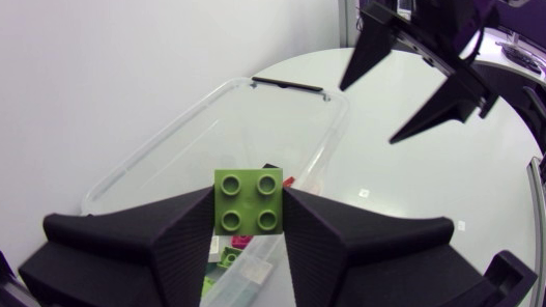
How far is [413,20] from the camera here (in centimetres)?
15.2

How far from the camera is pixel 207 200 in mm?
88

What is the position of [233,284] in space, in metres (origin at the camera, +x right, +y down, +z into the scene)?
(-0.023, 0.085, 0.133)

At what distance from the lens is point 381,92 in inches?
23.25

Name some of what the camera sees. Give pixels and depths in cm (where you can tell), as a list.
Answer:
- lime-green duplo brick [249, 201]: 10.1 cm
- clear plastic container [170, 132]

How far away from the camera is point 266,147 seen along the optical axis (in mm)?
386

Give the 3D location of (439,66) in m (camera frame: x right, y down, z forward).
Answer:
(0.152, -0.071, 0.161)

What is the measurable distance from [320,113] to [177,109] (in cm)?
41.5

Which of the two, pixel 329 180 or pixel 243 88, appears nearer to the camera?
pixel 243 88

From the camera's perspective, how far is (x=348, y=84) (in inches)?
8.19

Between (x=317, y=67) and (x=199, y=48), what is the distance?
0.40 meters

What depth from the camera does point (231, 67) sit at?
67.4 cm

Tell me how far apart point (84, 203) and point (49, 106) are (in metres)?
0.29

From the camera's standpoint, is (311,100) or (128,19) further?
(128,19)

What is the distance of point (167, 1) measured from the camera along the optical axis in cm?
42.7

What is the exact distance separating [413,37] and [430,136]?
1.190 ft

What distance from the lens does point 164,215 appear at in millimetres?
60

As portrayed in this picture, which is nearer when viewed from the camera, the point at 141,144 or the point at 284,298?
the point at 284,298
